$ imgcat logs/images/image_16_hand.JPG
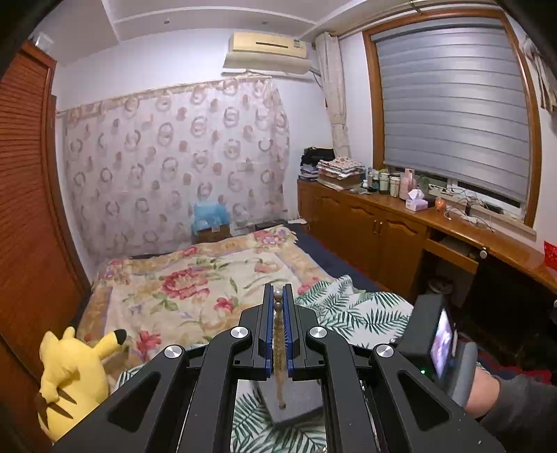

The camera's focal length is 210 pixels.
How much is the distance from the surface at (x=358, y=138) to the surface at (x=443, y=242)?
Best guess: 1.34 metres.

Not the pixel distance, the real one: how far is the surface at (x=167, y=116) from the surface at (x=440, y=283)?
Best guess: 2.65 metres.

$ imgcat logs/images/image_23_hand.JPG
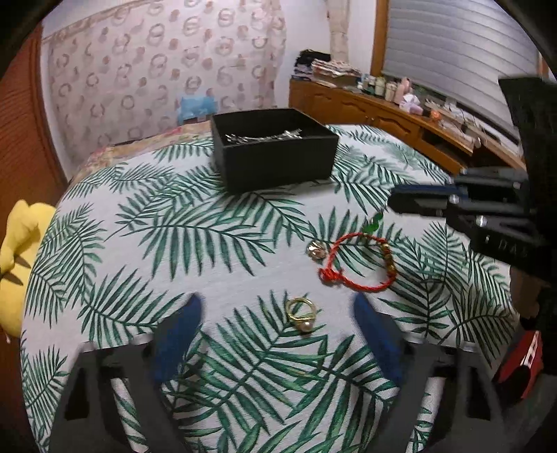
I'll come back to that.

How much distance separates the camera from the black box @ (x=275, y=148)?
I'd estimate 0.19 metres.

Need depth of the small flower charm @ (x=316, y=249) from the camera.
Maybe 0.17 metres.

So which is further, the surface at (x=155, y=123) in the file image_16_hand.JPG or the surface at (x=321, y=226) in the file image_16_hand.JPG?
The surface at (x=321, y=226) in the file image_16_hand.JPG is deeper.

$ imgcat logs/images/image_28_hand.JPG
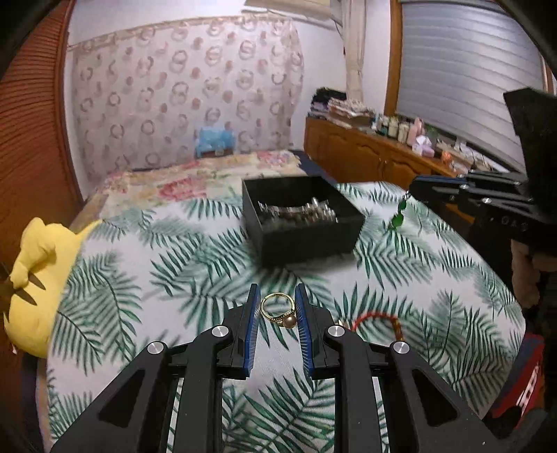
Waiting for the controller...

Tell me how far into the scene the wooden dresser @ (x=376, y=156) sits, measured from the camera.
Estimated at 1.39 metres.

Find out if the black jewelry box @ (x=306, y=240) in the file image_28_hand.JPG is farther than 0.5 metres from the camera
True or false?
False.

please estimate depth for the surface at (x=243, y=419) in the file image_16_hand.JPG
It's roughly 0.24 metres from the lens.

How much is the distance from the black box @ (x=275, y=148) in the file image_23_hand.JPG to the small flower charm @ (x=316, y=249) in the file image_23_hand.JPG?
Estimated: 0.10 metres.

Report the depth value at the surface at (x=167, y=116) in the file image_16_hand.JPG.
The depth is 1.52 metres.

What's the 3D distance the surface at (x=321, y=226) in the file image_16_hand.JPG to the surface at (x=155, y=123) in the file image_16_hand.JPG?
Roughly 1.89 metres.

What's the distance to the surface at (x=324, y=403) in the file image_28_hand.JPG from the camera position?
0.13 metres from the camera.

